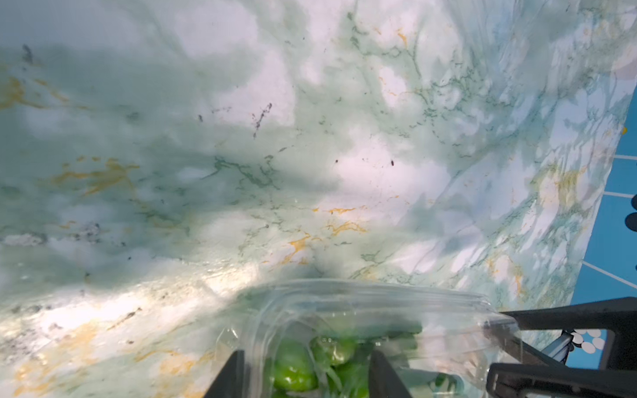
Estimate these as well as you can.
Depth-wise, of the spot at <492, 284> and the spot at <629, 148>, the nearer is the spot at <492, 284>.
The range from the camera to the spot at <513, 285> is 341 mm.
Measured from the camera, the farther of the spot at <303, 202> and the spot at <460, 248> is the spot at <460, 248>.
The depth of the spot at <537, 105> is 275 mm.
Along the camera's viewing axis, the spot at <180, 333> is 124 mm out.
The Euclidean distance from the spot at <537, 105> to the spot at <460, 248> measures 139 mm.
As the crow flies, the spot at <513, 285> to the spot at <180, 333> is 351 mm.
